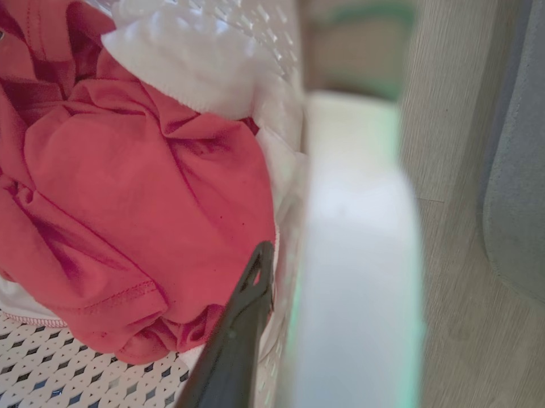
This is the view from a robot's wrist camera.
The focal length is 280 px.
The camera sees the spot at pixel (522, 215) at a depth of twenty-two centimetres.
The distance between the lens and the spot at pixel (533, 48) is twenty-five centimetres.
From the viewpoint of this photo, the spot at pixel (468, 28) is thirty-four centimetres away.
